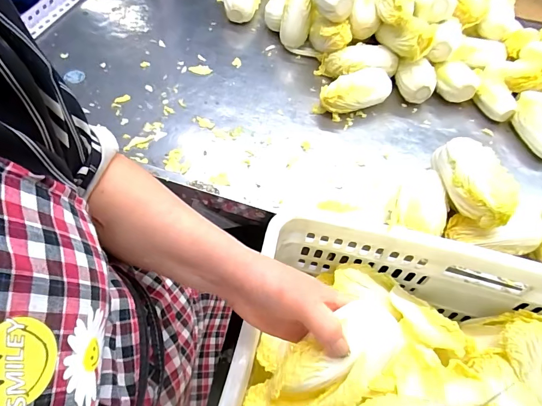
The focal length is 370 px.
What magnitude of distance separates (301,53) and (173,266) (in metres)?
0.65

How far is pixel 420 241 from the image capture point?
1.581 feet

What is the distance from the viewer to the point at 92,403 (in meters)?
0.20

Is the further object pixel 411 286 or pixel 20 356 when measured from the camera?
pixel 411 286

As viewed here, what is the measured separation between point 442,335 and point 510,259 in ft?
0.49

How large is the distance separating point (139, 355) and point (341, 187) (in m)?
0.43

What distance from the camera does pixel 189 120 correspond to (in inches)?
27.32

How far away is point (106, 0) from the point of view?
90.6 cm

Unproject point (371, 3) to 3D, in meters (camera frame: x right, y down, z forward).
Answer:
(0.204, -0.407, 0.763)

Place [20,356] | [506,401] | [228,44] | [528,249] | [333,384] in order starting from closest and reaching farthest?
[20,356]
[333,384]
[506,401]
[528,249]
[228,44]

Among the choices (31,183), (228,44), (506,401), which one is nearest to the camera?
(31,183)

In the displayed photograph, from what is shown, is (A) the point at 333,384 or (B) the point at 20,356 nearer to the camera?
(B) the point at 20,356

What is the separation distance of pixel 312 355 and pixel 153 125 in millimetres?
522

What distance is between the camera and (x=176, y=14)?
0.89 meters

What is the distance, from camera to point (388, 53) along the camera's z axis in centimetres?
76.6

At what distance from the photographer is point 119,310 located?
0.32 meters

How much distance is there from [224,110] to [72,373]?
1.933 ft

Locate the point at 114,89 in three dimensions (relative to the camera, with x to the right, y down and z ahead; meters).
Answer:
(-0.308, -0.224, 0.719)

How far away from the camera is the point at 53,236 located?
0.646ft

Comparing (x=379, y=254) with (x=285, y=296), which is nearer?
(x=285, y=296)

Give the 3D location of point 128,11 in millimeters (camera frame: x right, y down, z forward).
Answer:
(-350, -471, 902)

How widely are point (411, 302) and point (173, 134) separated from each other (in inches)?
19.29

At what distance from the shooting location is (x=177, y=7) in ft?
2.99
